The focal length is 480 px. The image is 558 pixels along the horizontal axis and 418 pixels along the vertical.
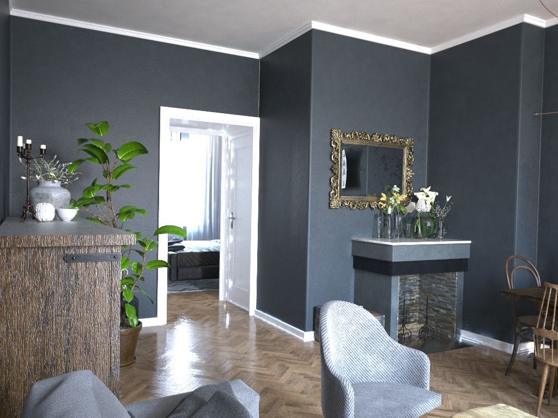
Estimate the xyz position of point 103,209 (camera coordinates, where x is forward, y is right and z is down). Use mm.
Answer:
(4785, -1735, -74)

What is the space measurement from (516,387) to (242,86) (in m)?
3.96

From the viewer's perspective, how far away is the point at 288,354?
4.15 metres

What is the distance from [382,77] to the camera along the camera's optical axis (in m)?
4.94

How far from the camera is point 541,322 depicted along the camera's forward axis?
3632 mm

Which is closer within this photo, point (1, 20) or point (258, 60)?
point (1, 20)

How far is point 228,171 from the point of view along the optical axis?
6.35 m

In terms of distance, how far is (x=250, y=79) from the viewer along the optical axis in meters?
5.49

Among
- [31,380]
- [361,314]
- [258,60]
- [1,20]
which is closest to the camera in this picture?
[31,380]

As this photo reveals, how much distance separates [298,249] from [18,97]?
2.94 meters

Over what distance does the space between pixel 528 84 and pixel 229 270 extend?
13.1 ft

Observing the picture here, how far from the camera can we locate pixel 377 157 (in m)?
4.91

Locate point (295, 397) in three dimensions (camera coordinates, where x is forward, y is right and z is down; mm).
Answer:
(3228, 111, 1210)

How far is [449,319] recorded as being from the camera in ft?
15.9

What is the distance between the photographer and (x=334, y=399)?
6.59 ft

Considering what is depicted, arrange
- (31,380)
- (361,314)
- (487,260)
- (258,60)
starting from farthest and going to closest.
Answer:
(258,60) → (487,260) → (361,314) → (31,380)

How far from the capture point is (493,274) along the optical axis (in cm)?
452

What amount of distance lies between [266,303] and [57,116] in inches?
112

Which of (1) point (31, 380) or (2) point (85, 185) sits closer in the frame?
(1) point (31, 380)

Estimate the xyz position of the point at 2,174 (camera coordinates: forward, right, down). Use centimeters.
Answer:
(303, -173, -26)

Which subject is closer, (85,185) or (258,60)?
(85,185)

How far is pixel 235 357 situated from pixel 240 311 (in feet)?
5.79

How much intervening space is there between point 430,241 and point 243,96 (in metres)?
2.60
